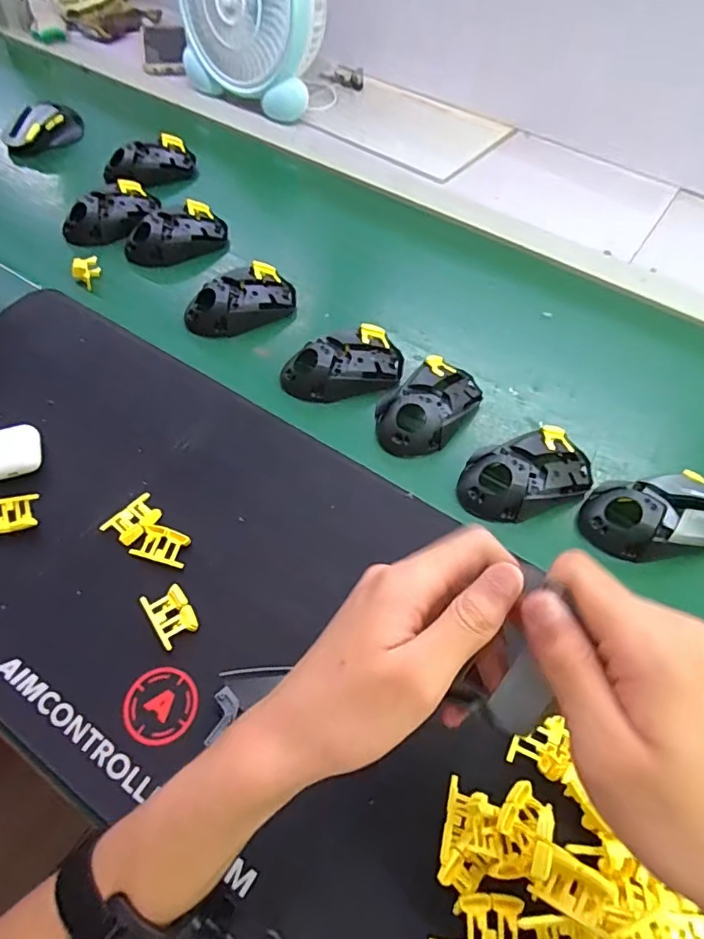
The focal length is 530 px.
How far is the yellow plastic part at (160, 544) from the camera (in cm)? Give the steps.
Edge pixels: (128, 549), (184, 566)
Actual size ≈ 4.4 cm
Size in pixels = sqrt((184 - 128)^2 + (566 - 549)^2) = 59 px
Depth = focal length * actual size / size in pixels = 530 * 4.4 / 59 = 39.5 cm
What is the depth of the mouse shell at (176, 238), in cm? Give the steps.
Edge pixels: (124, 254), (226, 223)
Actual size ≈ 12.3 cm
Size in pixels = sqrt((226 - 124)^2 + (254 - 223)^2) = 107 px
Depth = focal length * actual size / size in pixels = 530 * 12.3 / 107 = 60.9 cm
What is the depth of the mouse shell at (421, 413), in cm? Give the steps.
Edge pixels: (385, 452), (466, 371)
Actual size ≈ 10.4 cm
Size in pixels = sqrt((466 - 385)^2 + (452 - 371)^2) = 115 px
Depth = focal length * actual size / size in pixels = 530 * 10.4 / 115 = 47.9 cm
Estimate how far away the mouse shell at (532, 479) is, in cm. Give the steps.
Edge pixels: (459, 504), (584, 453)
Actual size ≈ 11.3 cm
Size in pixels = sqrt((584 - 459)^2 + (504 - 453)^2) = 135 px
Depth = focal length * actual size / size in pixels = 530 * 11.3 / 135 = 44.4 cm
